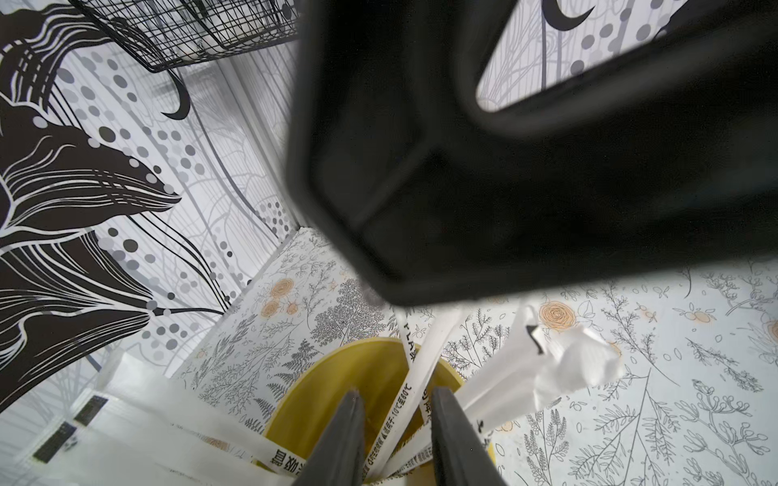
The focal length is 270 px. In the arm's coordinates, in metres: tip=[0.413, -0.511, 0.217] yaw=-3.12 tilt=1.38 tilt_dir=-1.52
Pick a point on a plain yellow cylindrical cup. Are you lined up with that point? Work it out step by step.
Plain yellow cylindrical cup: pixel (366, 367)
Spot straight below the gripper: (420, 466)
Error right in the picture ~ -0.029 m
Error up in the picture ~ 0.049 m
Picture right, in the arm's axes = (cos(yaw), sin(yaw)) = (cos(-3.12), sin(-3.12)) = (-1.000, -0.022)
Picture up, in the arm's axes = (-sin(yaw), cos(yaw)) = (0.022, -1.000)
Move = error right * picture right + error up * picture up = -0.029 * (-1.000, -0.022) + 0.049 * (0.022, -1.000) = (0.030, -0.048) m
New position = tip + move = (0.413, -0.511) + (0.030, -0.048) = (0.443, -0.559) m
Distance to move = sqrt(0.030**2 + (-0.048)**2) = 0.057 m
Lined up (within 0.02 m)? 0.057 >= 0.02, so no
